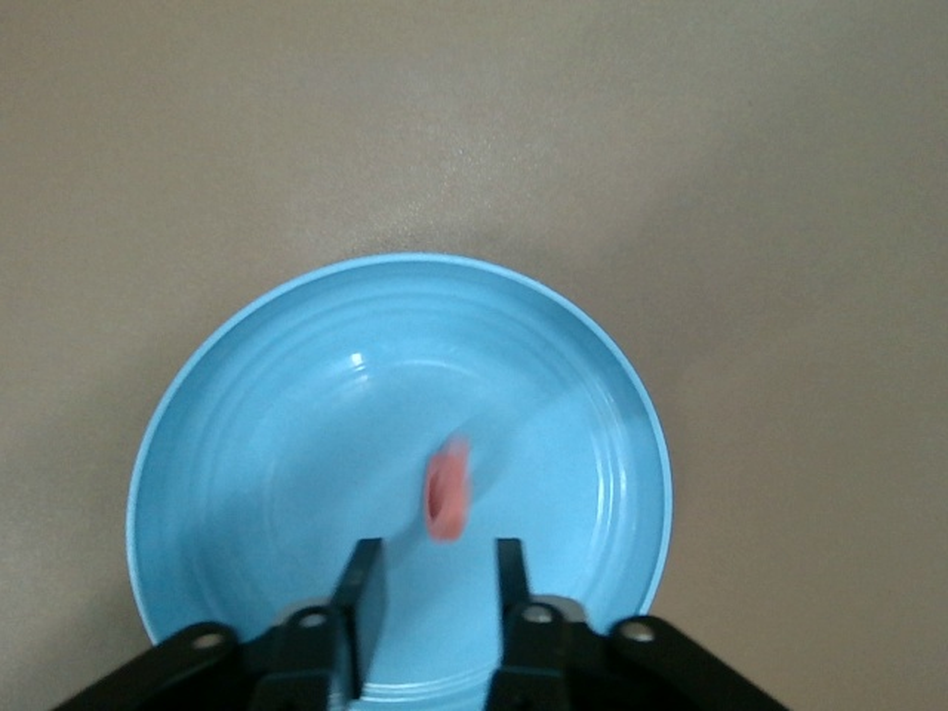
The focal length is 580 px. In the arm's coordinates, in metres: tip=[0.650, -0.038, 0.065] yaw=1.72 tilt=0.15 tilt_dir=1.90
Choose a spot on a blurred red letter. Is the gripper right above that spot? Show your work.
Blurred red letter: at (446, 493)
Going straight down, the gripper lands at: (425, 493)
Offset right in the image ≈ 0.009 m
Offset up in the image ≈ 0.000 m
Image right, in the arm's axes = (cos(yaw), sin(yaw)) = (cos(1.72), sin(1.72)) = (-0.149, 0.989)
Image up, in the arm's axes = (-sin(yaw), cos(yaw)) = (-0.989, -0.149)
Move = offset right × image right + offset up × image up = 0.009 × (-0.149, 0.989) + 0.000 × (-0.989, -0.149) = (-0.001, 0.009) m
Goal = tip + move = (0.650, -0.038) + (-0.001, 0.009) = (0.649, -0.029) m
Distance to move = √((-0.001)² + 0.009²) = 0.009 m
Lined up (within 0.02 m)? 0.009 < 0.02, so yes
